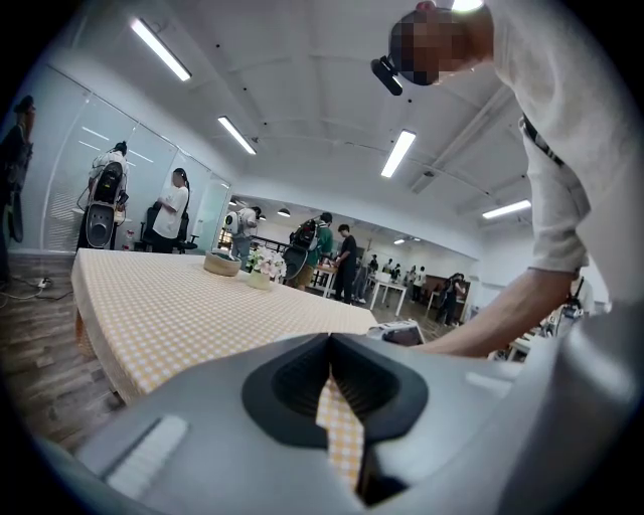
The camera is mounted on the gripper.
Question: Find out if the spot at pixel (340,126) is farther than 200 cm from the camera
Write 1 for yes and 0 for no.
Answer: 1

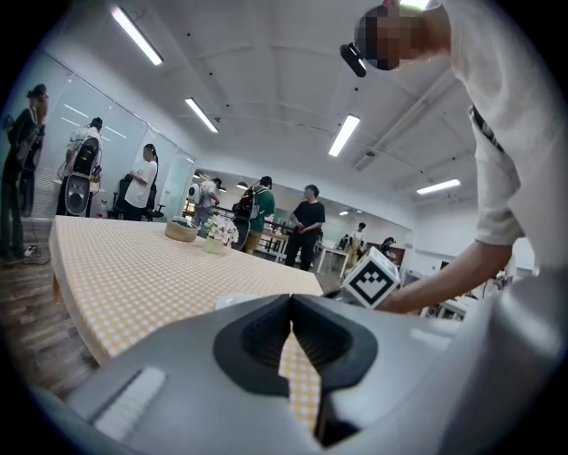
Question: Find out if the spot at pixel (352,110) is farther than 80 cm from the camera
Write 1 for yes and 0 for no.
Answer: 1

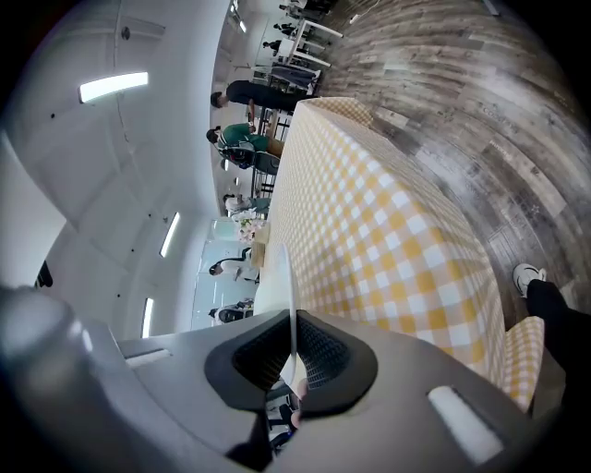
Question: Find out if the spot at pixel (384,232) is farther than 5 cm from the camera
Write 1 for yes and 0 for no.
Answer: 1

